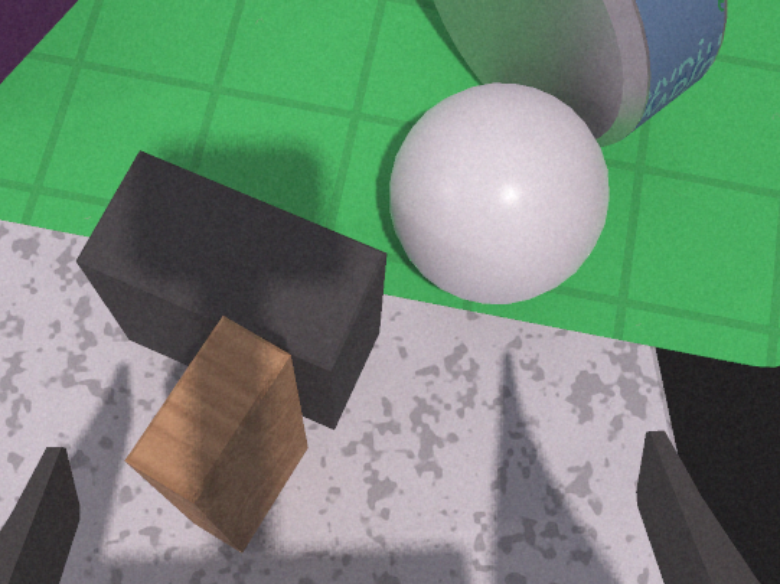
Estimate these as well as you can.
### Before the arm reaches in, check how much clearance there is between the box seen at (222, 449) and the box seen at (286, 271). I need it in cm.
0.5 cm

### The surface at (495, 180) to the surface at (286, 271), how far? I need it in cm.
5.4 cm

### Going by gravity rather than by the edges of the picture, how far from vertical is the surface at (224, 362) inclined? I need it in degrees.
90 deg

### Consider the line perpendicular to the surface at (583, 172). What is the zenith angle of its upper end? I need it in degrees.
38 deg

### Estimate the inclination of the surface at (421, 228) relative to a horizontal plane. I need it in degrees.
65 deg

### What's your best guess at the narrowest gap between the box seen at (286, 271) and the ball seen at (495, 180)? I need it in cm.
1.3 cm

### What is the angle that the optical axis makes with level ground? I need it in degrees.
69 deg

